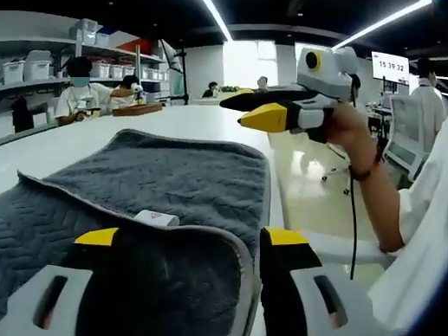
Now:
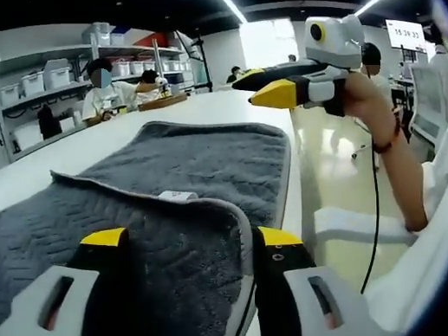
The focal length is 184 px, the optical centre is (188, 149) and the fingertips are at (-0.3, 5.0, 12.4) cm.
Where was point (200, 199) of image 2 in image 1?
[183, 225]
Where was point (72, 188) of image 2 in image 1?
[39, 193]
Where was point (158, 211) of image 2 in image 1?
[134, 233]
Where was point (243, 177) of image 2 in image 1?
[224, 200]
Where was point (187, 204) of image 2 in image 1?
[170, 231]
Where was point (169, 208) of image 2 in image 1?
[148, 231]
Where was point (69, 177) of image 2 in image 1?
[36, 180]
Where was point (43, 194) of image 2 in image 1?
[9, 196]
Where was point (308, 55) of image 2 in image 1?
[299, 81]
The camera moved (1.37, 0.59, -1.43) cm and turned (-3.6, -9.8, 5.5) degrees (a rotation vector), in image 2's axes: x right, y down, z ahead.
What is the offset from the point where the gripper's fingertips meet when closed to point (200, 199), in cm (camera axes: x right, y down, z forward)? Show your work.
Same point in image 1: (183, 225)
Lens distortion: small
With the camera's turn undone = (183, 225) rotated by (3.6, 9.8, -5.5) degrees = (221, 211)
Shift in x = 221 - 200 = 21 px
Pixels from centre = 221 - 188 = 33 px
Depth = (focal length · move right - pixels from centre · move ahead) / shift = (184 · 1.37 - 33 · (-1.43)) / 21 = (252.08 - (-47.19)) / 21 = 299.27 / 21 = 14.3 cm
Right of the camera = (x - centre x) · depth / focal length = (200 - 188) · 14.3 / 184 = 0.9 cm
Down from the camera = (y - centre y) · depth / focal length = (199 - 149) · 14.3 / 184 = 3.9 cm
Offset = (right, down, depth) - fingertips = (0.9, 3.9, 14.3) - (-0.3, 5.0, 12.4) = (1.2, -1.1, 1.9) cm
Would the fingertips close on that exact spot? no
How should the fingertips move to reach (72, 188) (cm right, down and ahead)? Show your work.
Same point in image 1: (39, 193)
Lens distortion: too large to triangulate
Depth ≈ 22.4 cm
Right of the camera ≈ -16.8 cm
Down from the camera ≈ 5.7 cm
Offset = (right, down, depth) - fingertips = (-16.8, 5.7, 22.4) - (-0.3, 5.0, 12.4) = (-16.5, 0.7, 10.0) cm
Would the fingertips close on that exact spot? no
